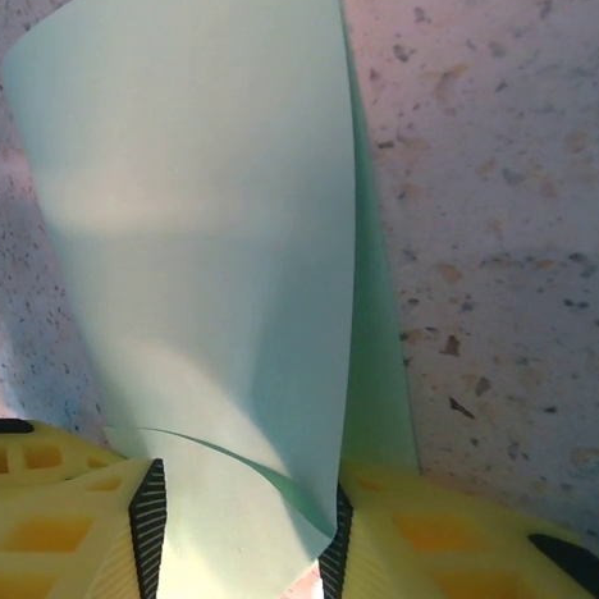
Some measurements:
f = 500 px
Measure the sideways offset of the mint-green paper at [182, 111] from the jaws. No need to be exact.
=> 0.01 metres to the left or so.
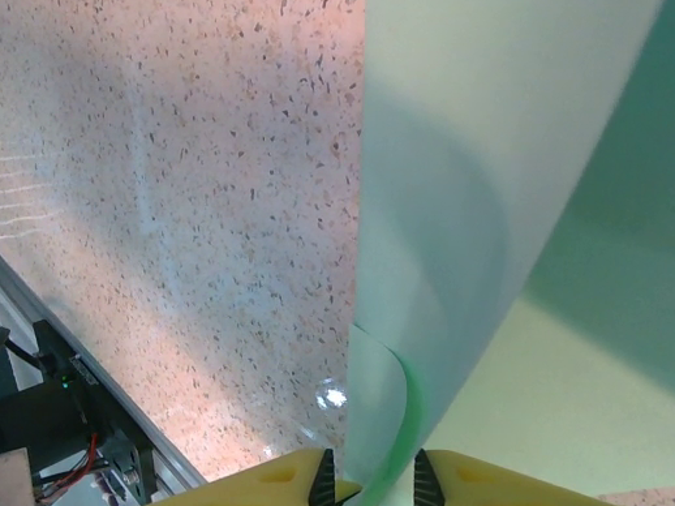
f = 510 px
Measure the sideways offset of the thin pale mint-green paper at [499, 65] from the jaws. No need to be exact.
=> 0.03 metres to the right or so.
